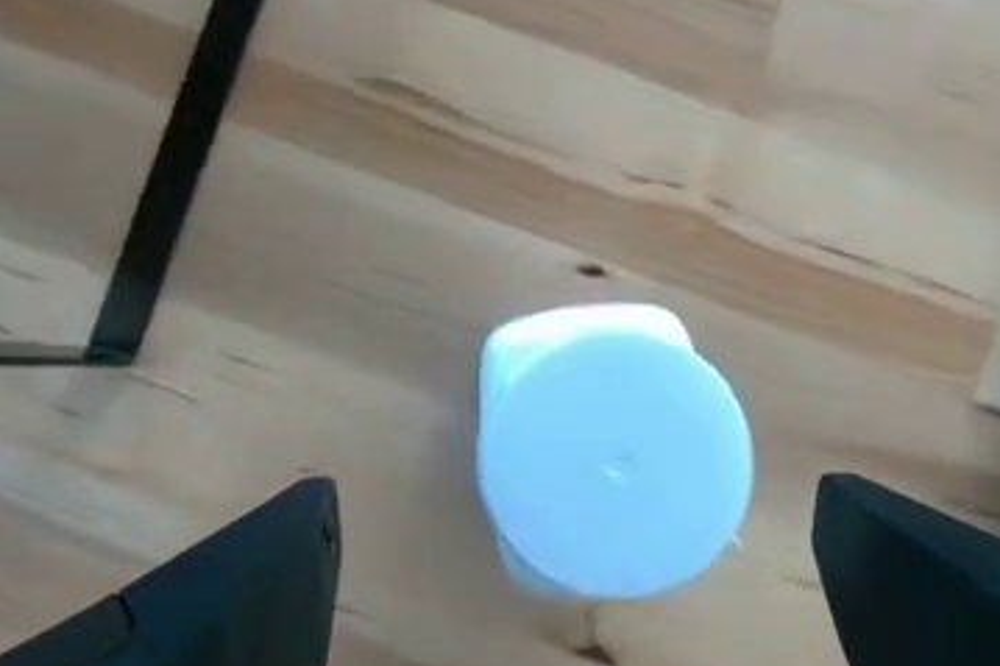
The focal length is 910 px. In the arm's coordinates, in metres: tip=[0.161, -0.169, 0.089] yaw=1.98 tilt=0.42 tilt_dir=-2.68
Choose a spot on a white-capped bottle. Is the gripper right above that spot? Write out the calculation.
White-capped bottle: at (614, 458)
Going straight down, the gripper lands at: (585, 501)
Offset right in the picture: about 0.004 m
Offset up in the picture: about 0.006 m
Picture right, in the arm's axes = (cos(yaw), sin(yaw)) = (cos(1.98), sin(1.98)) = (-0.398, 0.917)
Picture up, in the arm's axes = (-sin(yaw), cos(yaw)) = (-0.917, -0.398)
Move = offset right * picture right + offset up * picture up = 0.004 * (-0.398, 0.917) + 0.006 * (-0.917, -0.398) = (-0.007, 0.001) m
Target = tip + move = (0.161, -0.169) + (-0.007, 0.001) = (0.154, -0.168) m
Distance to move = sqrt((-0.007)^2 + 0.001^2) = 0.007 m
Lined up (within 0.02 m)? 0.007 < 0.02, so yes
